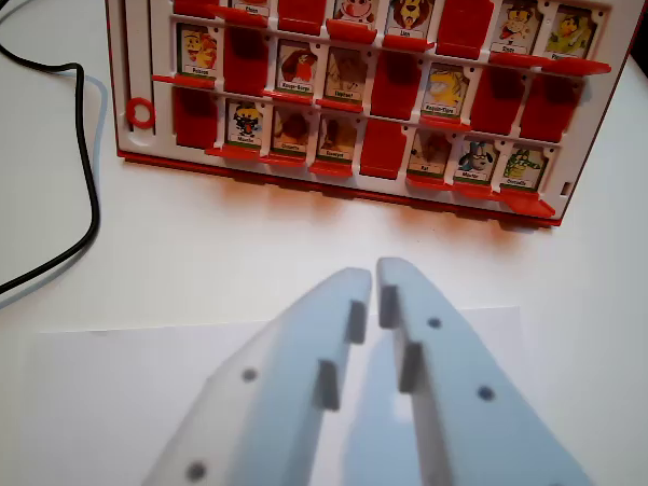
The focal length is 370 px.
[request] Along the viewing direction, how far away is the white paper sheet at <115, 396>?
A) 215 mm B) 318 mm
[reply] A
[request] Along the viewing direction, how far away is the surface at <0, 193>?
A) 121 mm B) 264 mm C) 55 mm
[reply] B
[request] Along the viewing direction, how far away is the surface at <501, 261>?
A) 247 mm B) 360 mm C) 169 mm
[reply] A
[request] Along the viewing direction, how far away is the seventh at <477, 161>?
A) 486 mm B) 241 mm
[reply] B
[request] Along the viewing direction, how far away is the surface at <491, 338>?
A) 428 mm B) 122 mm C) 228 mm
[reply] C
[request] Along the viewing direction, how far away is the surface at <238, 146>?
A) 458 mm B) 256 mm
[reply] B
